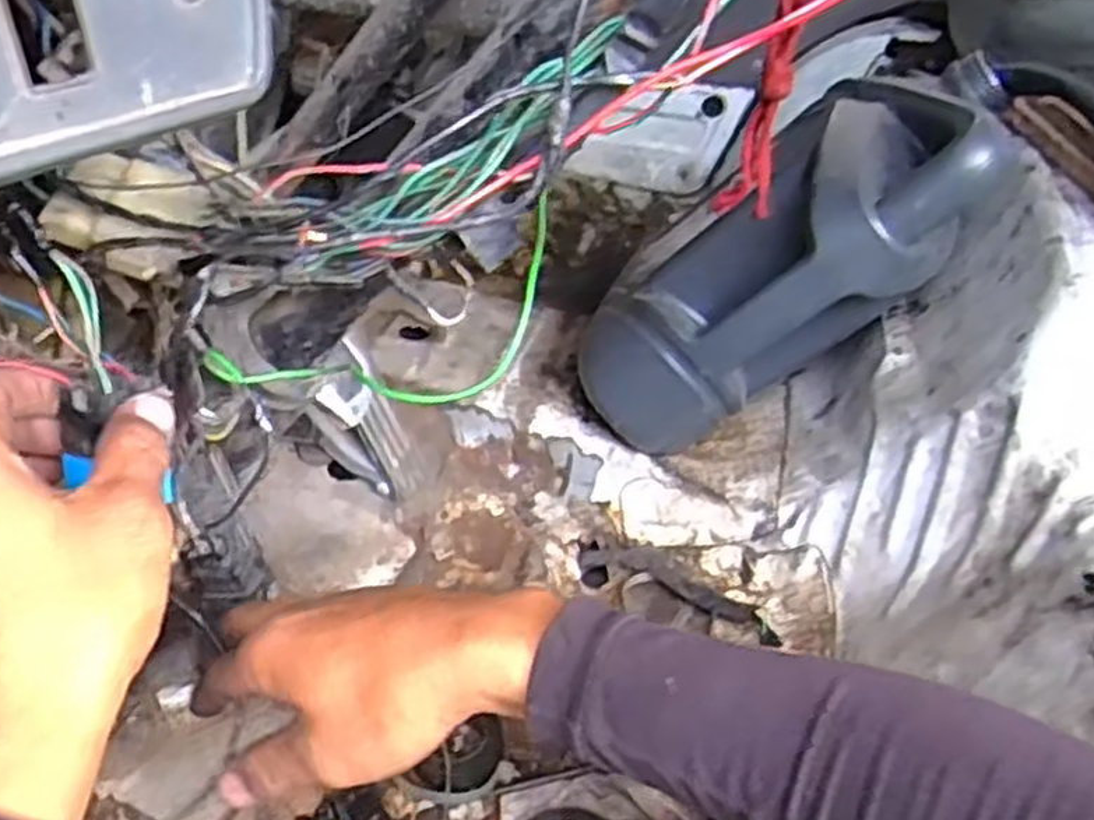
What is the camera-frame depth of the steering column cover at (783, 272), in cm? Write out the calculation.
Opposite edges: (606, 427), (973, 104)
Physical size across the line of sight ≈ 35.1 cm
Size in pixels = √((973 - 606)² + (427 - 104)²) = 489 px
Focal length ≈ 990 px
Depth = focal length × physical size / size in pixels = 990 × 35.1 / 489 = 71.1 cm
